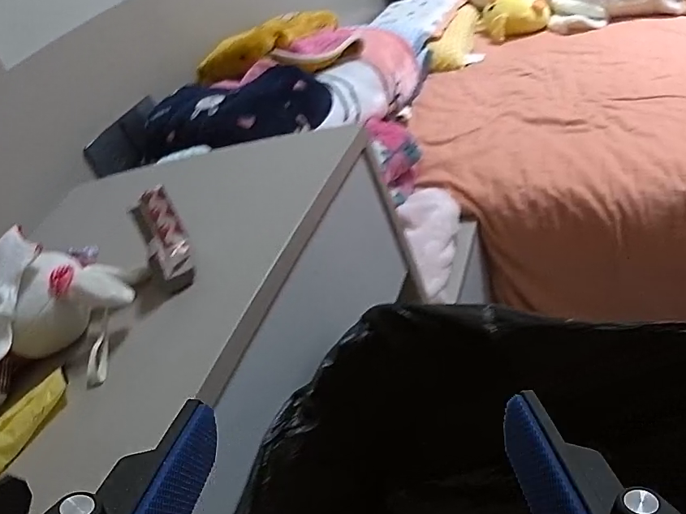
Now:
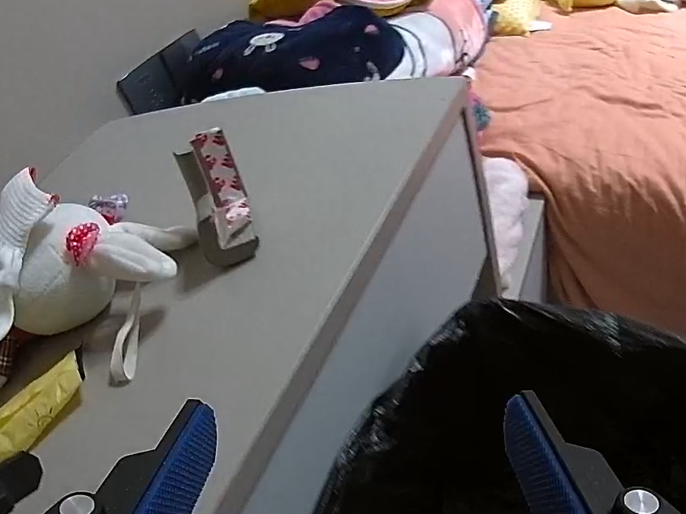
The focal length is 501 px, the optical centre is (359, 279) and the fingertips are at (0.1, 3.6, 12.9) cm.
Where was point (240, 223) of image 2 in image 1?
[180, 258]
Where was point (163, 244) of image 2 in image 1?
[125, 279]
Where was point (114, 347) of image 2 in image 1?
[90, 359]
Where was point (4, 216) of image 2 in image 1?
[0, 264]
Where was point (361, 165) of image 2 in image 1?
[274, 205]
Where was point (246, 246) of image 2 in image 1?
[185, 275]
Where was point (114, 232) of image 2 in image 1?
[86, 272]
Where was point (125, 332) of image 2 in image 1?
[97, 346]
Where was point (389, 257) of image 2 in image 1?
[295, 274]
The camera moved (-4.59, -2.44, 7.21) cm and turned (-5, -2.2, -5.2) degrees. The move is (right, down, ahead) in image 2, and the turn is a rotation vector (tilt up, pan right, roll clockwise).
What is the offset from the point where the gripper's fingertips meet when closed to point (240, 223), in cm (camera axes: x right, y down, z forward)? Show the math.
Same point in image 1: (180, 258)
Lens distortion: too large to triangulate
Depth by eye ≈ 27.2 cm
Right of the camera ≈ -6.6 cm
Down from the camera ≈ -3.1 cm
From the fingertips = (right, down, depth) − fingertips = (-6.6, -3.1, 27.2) − (0.1, 3.6, 12.9) = (-6.7, -6.7, 14.3) cm
Between the fingers? no
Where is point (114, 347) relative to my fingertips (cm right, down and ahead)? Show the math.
Same point in image 1: (90, 359)
Lens distortion: large, but it mostly cancels out here
Without the rotation = (90, 359) rotated by (5, 2.2, 5.2) degrees = (112, 291)
Disparity in y = 291 − 347 = -56 px
Pixels from centre = 291 − 279 = 12 px
Depth = (focal length × move down − pixels from centre × move ahead) / disparity = (501 × (-2.44) − 12 × 7.21) / (-56) = (-1222.44 − 86.52) / (-56) = -1308.96 / (-56) = 23.4 cm
Right of the camera ≈ -12.6 cm
Down from the camera ≈ 3.5 cm
From the fingertips = (right, down, depth) − fingertips = (-12.6, 3.5, 23.4) − (0.1, 3.6, 12.9) = (-12.7, -0.1, 10.5) cm
Between the fingers? no
